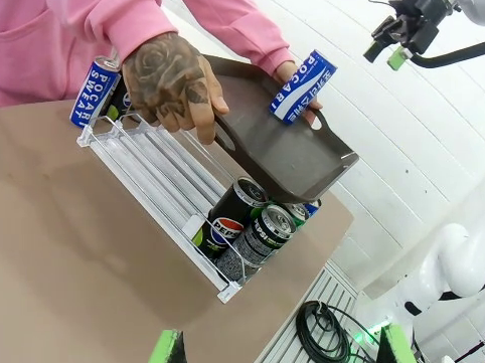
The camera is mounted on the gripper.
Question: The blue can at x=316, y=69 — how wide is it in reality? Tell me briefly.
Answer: Looks like 2.0 in.

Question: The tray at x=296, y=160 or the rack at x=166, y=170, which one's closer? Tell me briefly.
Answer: The tray is nearer the lens.

